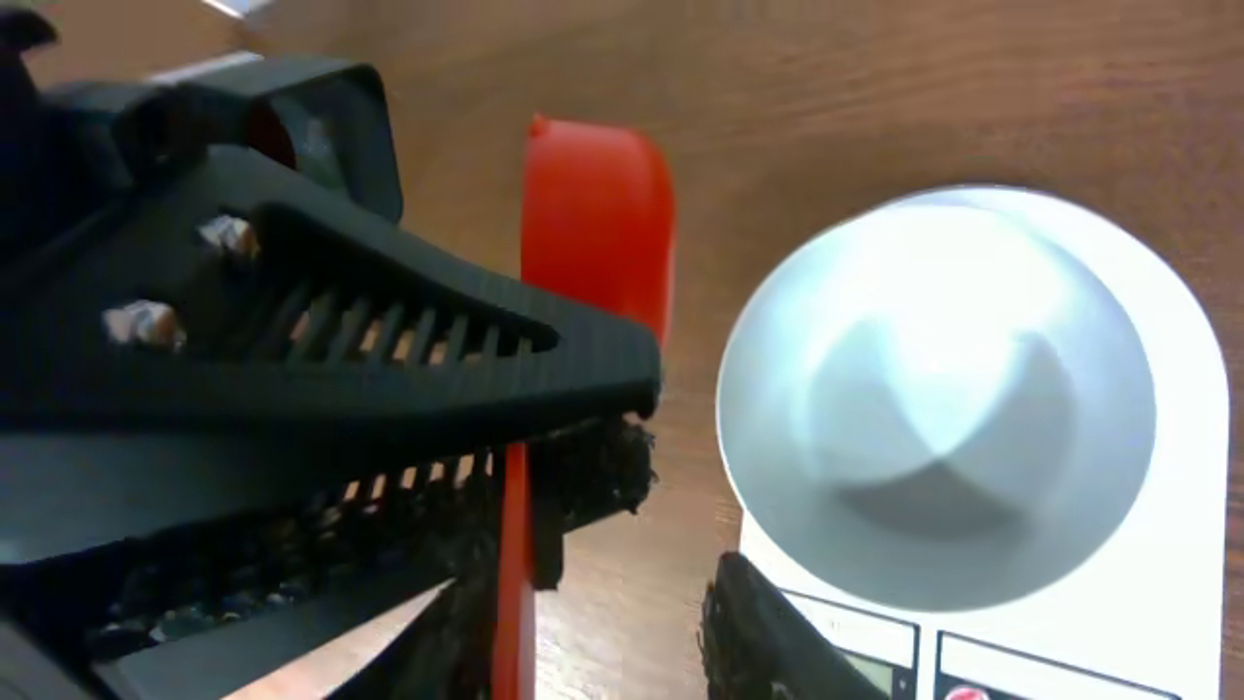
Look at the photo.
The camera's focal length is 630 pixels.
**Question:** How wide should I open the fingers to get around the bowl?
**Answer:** About 4.6 inches.

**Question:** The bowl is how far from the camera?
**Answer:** About 8.6 inches.

